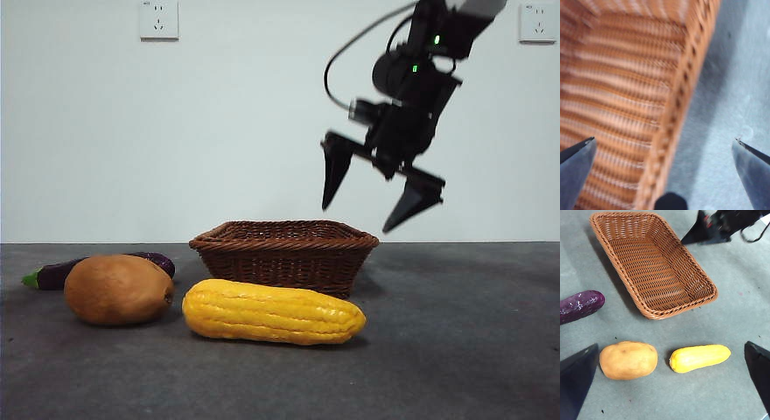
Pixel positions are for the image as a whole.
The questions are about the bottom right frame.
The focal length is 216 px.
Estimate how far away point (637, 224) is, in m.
0.564
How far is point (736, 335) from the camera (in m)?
0.514
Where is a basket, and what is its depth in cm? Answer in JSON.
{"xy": [654, 262], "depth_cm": 55.2}
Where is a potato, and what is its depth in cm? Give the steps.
Pixel: (628, 359)
Endpoints: (628, 340), (628, 379)
Span in pixels = 379 - 340 = 39 px
Actual span ≈ 5.9 cm
Depth = focal length × actual span / span in pixels = 216 × 5.9 / 39 = 32.7 cm
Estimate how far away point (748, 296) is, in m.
0.622
